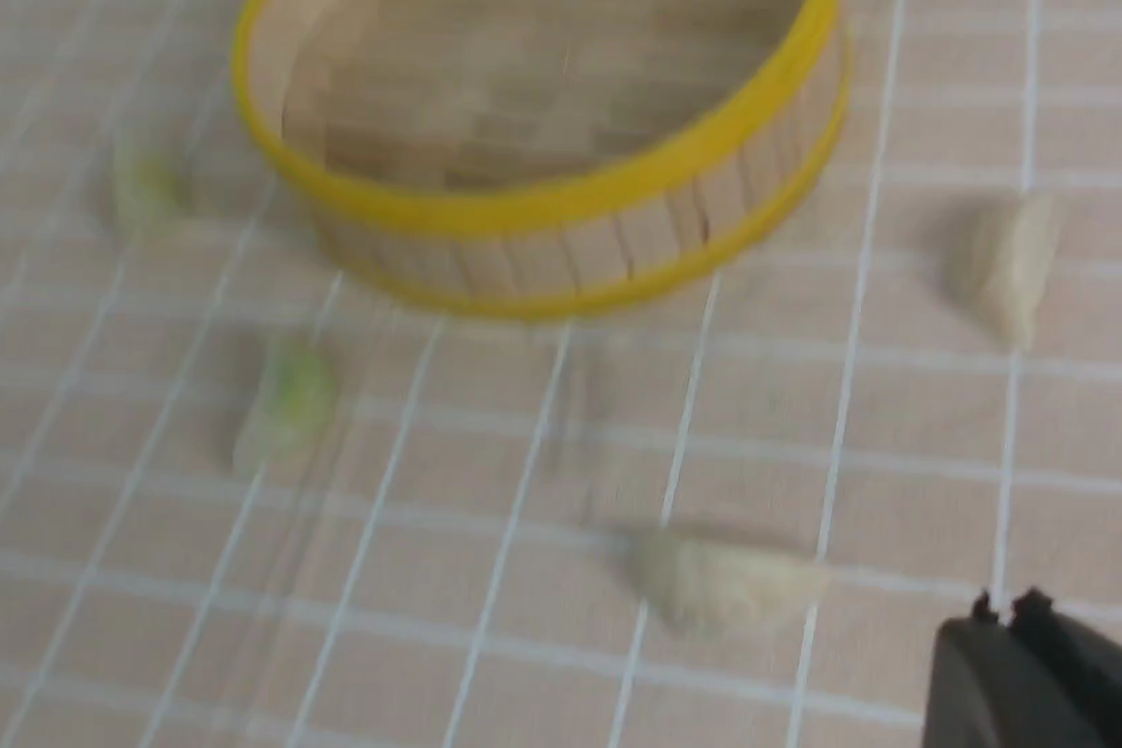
- Width of the small cream-beige toy dumpling at (1001, 264) please. Report lengths in centimetres.
= 3.0
- Along the viewing direction, how far away is the small cream-beige toy dumpling at (1001, 264)? Report lengths in centimetres.
= 40.2
